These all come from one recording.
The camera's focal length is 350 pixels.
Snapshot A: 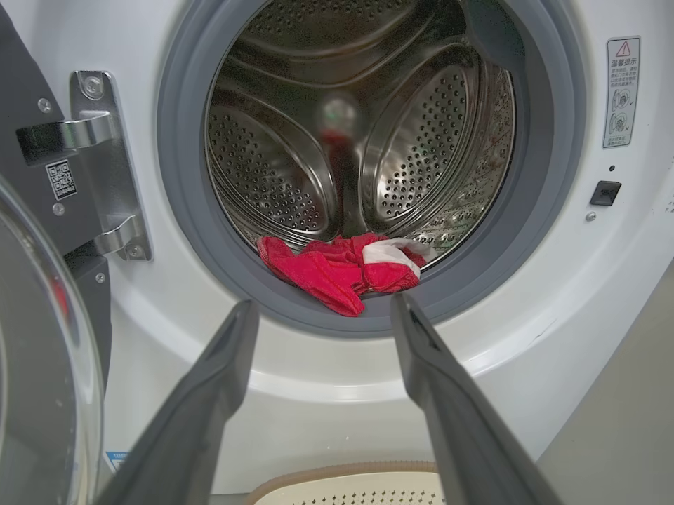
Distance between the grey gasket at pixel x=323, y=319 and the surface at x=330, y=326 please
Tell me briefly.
1.0 centimetres or so.
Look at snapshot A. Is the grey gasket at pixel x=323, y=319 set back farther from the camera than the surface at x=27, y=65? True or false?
true
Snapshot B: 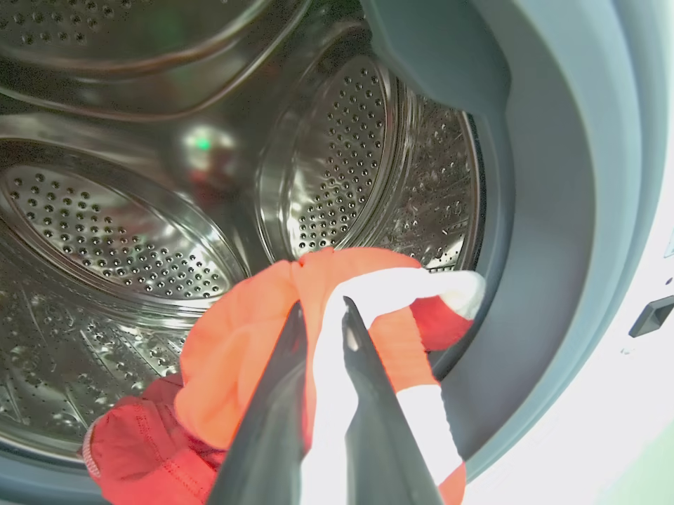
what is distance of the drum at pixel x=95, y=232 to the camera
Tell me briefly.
Maybe 37.5 centimetres.
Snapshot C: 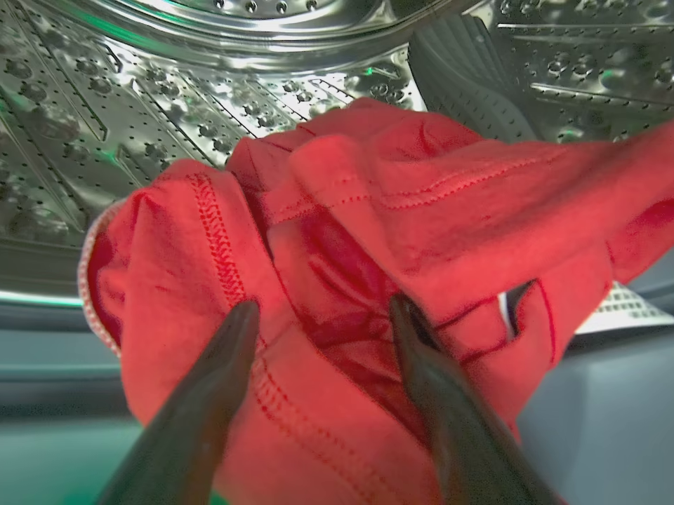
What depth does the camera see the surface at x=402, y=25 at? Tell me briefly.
Around 27.4 centimetres.
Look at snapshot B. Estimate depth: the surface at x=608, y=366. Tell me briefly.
Close to 15.4 centimetres.
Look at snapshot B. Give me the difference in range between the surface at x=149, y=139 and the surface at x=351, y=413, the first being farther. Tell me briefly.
Around 27.8 centimetres deeper.
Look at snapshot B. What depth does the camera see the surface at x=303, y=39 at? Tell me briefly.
Close to 32.3 centimetres.
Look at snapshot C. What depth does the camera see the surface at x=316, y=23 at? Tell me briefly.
Roughly 26.6 centimetres.
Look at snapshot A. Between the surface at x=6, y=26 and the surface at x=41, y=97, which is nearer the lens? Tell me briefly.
The surface at x=6, y=26 is closer.
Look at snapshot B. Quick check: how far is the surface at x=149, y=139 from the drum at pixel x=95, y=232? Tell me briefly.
About 12.4 centimetres.
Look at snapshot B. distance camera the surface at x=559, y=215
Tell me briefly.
Close to 11.1 centimetres.
